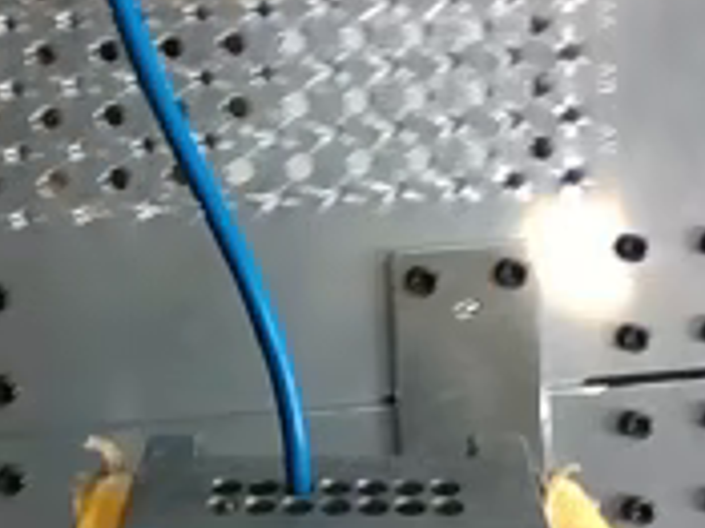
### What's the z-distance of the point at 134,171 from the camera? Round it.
Roughly 39 centimetres

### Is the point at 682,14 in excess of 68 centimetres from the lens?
No

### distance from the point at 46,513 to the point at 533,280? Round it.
Roughly 18 centimetres

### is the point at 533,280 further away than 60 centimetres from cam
No

